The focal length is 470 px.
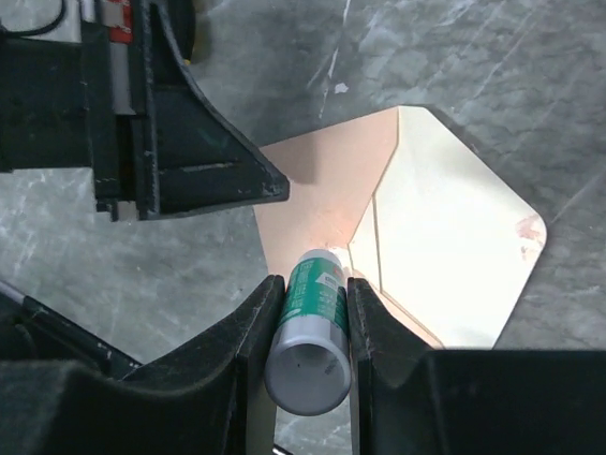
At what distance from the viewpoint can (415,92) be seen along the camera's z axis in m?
0.256

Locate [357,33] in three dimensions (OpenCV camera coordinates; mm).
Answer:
(32, -112, 266)

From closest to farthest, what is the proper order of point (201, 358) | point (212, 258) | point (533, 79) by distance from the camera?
point (201, 358), point (533, 79), point (212, 258)

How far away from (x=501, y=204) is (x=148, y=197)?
17.9 cm

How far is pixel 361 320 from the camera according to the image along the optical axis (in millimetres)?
101

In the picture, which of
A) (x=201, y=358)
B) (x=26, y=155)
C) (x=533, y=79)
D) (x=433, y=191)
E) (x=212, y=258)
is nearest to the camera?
(x=201, y=358)

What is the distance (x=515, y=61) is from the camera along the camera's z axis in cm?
23.0

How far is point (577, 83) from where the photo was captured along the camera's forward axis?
0.218 m

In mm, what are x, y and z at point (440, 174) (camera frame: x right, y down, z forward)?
(77, -30, 255)

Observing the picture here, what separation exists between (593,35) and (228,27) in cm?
21.2

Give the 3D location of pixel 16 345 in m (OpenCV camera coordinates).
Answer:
(-0.251, 0.103, 0.425)

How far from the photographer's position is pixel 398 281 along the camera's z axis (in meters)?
0.278

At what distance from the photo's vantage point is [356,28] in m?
0.266

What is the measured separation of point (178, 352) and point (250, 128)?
0.787 ft

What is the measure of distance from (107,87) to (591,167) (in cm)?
22.6

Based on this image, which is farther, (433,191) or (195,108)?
(433,191)

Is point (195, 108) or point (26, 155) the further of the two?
point (195, 108)

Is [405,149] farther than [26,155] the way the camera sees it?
Yes

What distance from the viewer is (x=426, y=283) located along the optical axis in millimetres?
270

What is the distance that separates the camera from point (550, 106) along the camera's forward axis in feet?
0.739

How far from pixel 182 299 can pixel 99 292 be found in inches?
3.64

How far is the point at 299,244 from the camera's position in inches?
12.04

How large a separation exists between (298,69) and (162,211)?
0.406 ft
